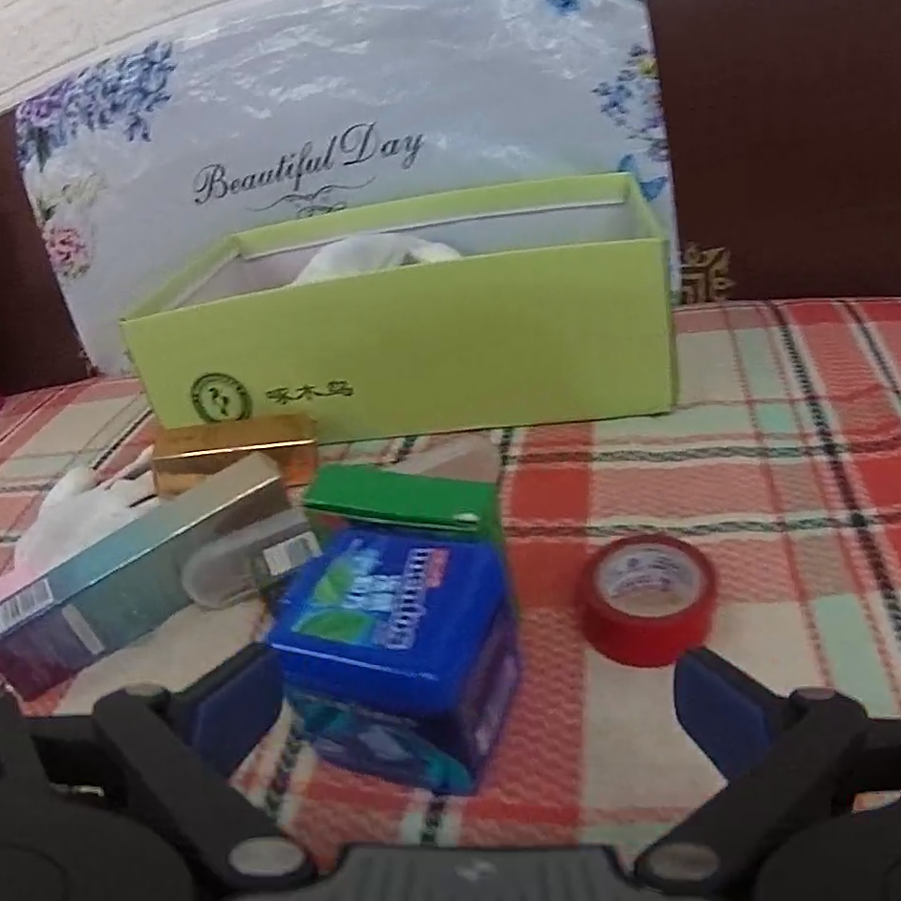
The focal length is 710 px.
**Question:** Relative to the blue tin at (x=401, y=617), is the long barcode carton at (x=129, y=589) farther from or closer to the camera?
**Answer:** farther

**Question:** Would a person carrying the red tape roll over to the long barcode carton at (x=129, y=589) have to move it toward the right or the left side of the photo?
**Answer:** left

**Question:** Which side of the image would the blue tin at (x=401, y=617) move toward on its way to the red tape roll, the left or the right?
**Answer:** right

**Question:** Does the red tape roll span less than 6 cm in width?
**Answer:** yes

